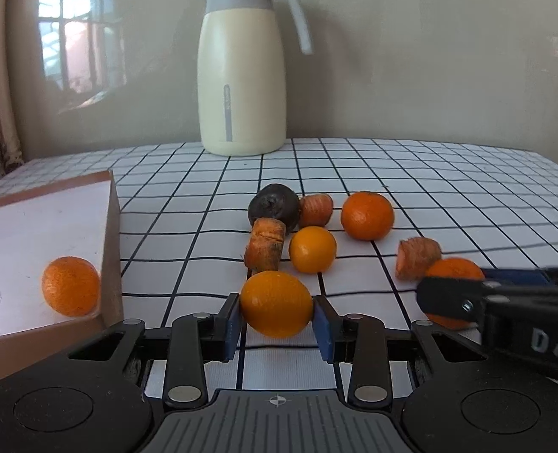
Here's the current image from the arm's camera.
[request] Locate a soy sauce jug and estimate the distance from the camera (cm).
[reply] Can't see any soy sauce jug.
[request] At which pixel can you see any yellow-orange citrus, and how far away, in cm?
[reply] (277, 303), 13 centimetres
[request] When you look at this picture and think about how far things are from the camera, which would you say is nearer, the cream thermos jug or pixel (498, 76)?
[reply] cream thermos jug
